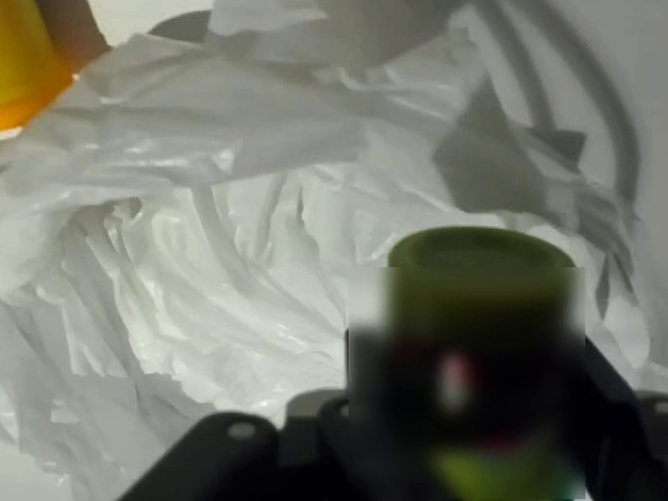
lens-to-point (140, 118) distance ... 185mm
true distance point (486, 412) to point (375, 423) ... 24mm
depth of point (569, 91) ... 235mm
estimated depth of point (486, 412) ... 133mm
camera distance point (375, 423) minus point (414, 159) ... -63mm
